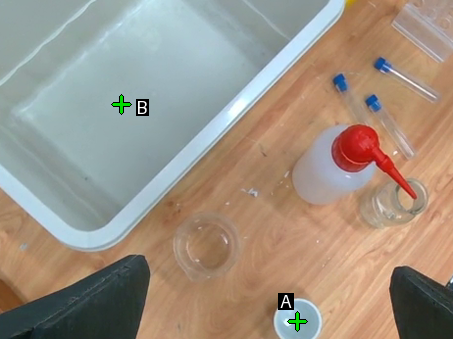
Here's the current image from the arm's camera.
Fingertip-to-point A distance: 27.7 centimeters.
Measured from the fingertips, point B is 35.0 centimeters away.
